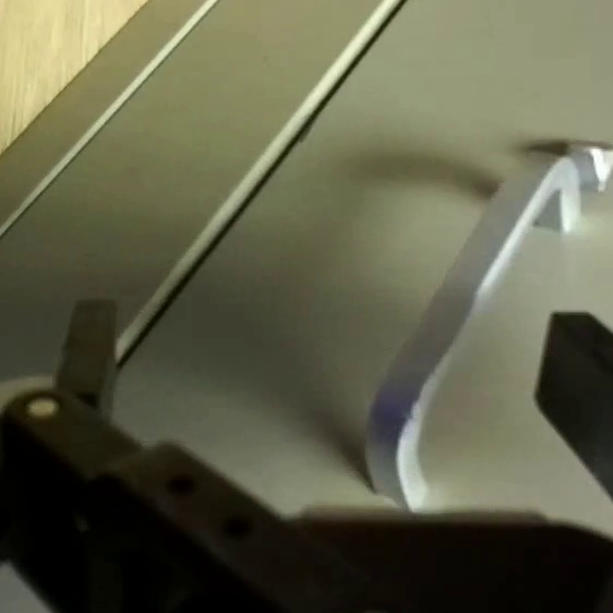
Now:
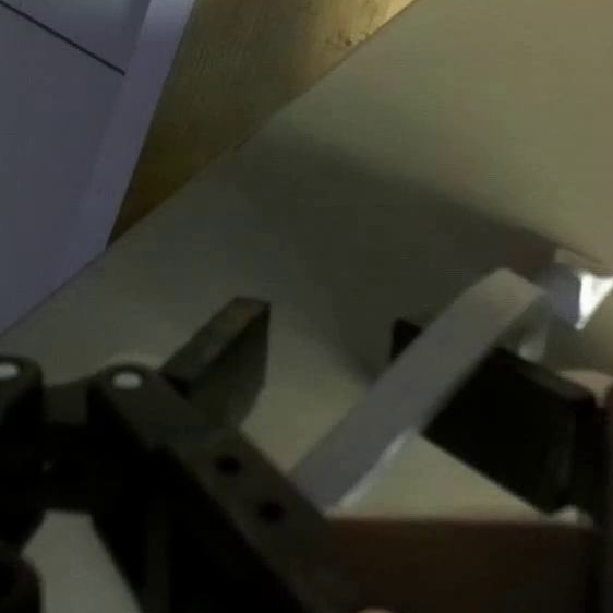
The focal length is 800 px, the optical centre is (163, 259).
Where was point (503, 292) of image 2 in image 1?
moved
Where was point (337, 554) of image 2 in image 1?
on the gripper
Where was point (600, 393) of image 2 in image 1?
on the gripper
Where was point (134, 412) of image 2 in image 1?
on the gripper
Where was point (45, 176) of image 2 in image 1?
out of view
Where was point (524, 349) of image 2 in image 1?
on the gripper
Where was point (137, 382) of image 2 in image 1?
on the gripper
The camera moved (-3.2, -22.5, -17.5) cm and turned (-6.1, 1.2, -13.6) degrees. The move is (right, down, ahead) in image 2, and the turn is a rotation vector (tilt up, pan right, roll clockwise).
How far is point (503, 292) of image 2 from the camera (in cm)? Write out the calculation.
Same point in image 1: it moved, so can't triangulate
Depth by eye: about 15.2 cm
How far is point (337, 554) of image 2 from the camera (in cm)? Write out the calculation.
Same point in image 1: it moves with the camera, so can't triangulate
Depth by eye: about 7.8 cm
